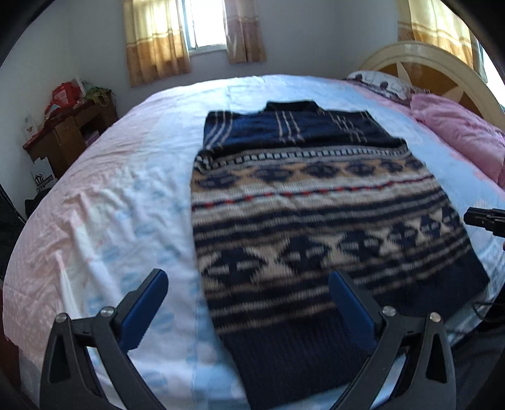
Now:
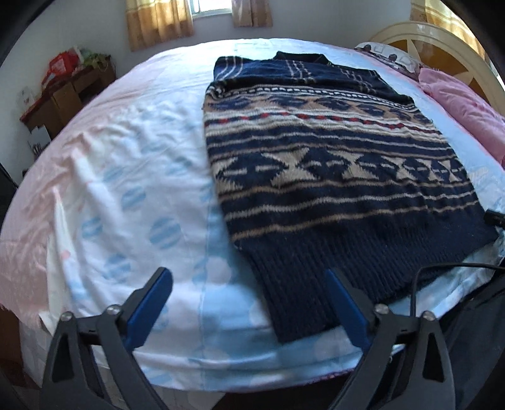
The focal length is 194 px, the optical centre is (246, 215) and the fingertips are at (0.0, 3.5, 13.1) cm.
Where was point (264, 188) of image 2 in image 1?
[243, 287]
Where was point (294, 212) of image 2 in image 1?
[271, 307]
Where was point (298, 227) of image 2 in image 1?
[274, 320]
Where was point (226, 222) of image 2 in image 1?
[211, 317]
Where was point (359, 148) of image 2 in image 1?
[342, 226]
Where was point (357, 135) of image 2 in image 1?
[341, 210]
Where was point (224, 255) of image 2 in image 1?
[211, 341]
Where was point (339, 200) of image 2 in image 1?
[315, 292]
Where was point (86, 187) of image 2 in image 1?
[87, 265]
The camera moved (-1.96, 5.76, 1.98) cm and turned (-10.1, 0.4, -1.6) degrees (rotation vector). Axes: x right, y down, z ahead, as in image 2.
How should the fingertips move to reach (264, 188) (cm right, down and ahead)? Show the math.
Same point in image 1: (243, 287)
Lens distortion: small
With the camera's turn undone = (243, 287) rotated by (10.1, -0.4, 1.6) degrees = (240, 250)
Parallax in y = 250 − 188 = 62 px
Pixels from centre = 250 − 215 = 35 px
Depth = (focal length × move down − pixels from centre × move ahead) / parallax = (194 × 5.76 − 35 × 1.98) / 62 = (1117.44 − 69.3) / 62 = 1048.14 / 62 = 16.9 cm
Right of the camera = (x − centre x) × depth / focal length = (264 − 246) × 16.9 / 194 = 1.6 cm
Down from the camera = (y − centre y) × depth / focal length = (188 − 215) × 16.9 / 194 = -2.4 cm
From the fingertips = (right, down, depth) − fingertips = (1.6, -2.4, 16.9) − (0.0, 3.5, 13.1) = (1.6, -5.9, 3.8) cm
Would the fingertips close on that exact spot? no
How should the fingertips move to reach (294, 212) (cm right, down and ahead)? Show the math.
Same point in image 1: (271, 307)
Lens distortion: too large to triangulate
Depth by eye ≈ 15.0 cm
Right of the camera = (x − centre x) × depth / focal length = (294 − 246) × 15.0 / 194 = 3.7 cm
Down from the camera = (y − centre y) × depth / focal length = (212 − 215) × 15.0 / 194 = -0.2 cm
From the fingertips = (right, down, depth) − fingertips = (3.7, -0.2, 15.0) − (0.0, 3.5, 13.1) = (3.7, -3.7, 1.9) cm
Would the fingertips close on that exact spot? no
